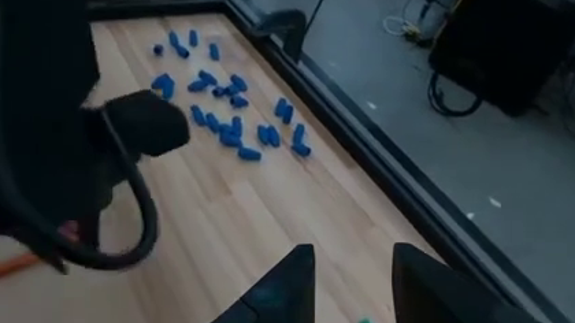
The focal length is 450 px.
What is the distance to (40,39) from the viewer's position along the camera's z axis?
181 millimetres

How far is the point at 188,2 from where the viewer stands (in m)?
0.670

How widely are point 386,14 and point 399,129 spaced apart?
48.24 inches

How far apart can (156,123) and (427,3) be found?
10.268 ft

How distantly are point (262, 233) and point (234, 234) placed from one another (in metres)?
0.026

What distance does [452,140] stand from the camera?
2.077 meters

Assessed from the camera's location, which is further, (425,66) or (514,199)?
(425,66)

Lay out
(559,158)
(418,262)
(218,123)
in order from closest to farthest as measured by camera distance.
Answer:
(418,262) → (218,123) → (559,158)

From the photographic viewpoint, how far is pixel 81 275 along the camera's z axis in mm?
348

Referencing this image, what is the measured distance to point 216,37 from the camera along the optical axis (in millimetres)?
647

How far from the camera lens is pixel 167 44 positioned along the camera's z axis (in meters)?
0.608

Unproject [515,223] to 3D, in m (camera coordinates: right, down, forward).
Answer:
(0.929, 0.254, 1.750)

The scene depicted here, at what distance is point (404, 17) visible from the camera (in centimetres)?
297.5

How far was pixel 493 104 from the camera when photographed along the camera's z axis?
236.1 cm

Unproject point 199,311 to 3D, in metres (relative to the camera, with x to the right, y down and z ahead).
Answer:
(-0.069, 0.117, 0.346)

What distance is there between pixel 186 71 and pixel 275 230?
0.260 metres

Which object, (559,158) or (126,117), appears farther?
(559,158)

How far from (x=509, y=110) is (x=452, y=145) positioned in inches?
21.22

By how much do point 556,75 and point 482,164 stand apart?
984 millimetres

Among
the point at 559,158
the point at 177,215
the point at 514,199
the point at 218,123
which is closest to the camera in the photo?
the point at 177,215

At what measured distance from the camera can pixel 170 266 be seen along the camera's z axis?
0.370 m

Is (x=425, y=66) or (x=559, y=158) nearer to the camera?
(x=559, y=158)

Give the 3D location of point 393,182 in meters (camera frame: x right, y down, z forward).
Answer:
(0.116, 0.023, 0.480)
